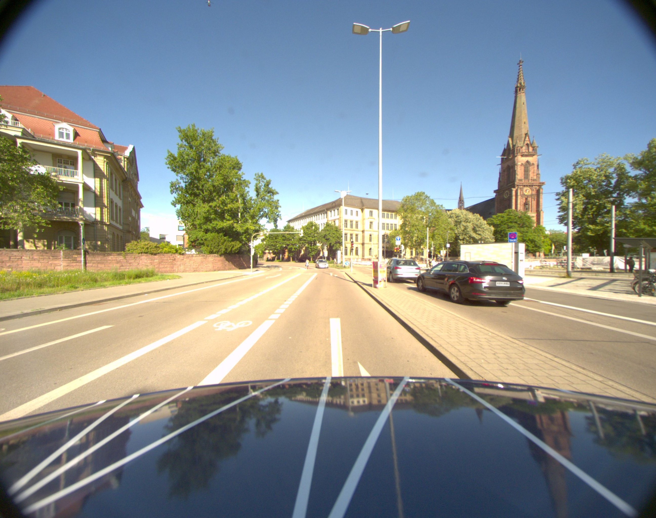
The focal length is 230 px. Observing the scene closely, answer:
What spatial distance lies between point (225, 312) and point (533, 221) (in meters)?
105

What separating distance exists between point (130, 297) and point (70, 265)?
15.5 meters

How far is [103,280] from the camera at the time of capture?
1434cm

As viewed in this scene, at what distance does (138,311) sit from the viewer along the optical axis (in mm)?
8263

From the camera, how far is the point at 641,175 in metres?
40.5

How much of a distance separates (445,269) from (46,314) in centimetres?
1390

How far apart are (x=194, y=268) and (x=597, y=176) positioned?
214 feet

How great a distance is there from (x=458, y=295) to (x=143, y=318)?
10032 mm

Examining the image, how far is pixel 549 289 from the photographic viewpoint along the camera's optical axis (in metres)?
12.5

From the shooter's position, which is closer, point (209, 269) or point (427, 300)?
point (427, 300)

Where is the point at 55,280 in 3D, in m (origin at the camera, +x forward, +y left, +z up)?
(12.05, 14.35, -0.98)

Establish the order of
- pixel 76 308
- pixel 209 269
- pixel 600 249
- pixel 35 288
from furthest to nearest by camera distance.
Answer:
1. pixel 600 249
2. pixel 209 269
3. pixel 35 288
4. pixel 76 308

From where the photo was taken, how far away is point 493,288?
268 inches

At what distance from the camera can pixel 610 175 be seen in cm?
4190

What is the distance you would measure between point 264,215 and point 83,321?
30.1 meters

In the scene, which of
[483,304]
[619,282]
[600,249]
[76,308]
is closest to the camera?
[483,304]

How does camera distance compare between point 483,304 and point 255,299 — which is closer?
point 483,304

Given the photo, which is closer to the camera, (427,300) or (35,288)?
(427,300)

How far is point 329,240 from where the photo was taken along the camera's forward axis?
6707cm

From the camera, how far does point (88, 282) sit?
13.4 m

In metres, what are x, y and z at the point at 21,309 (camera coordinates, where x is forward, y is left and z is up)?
(8.01, 10.72, -1.68)

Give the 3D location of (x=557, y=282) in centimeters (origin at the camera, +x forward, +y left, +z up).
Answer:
(1627, -1615, -149)

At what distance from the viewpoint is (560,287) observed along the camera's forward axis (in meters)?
13.5
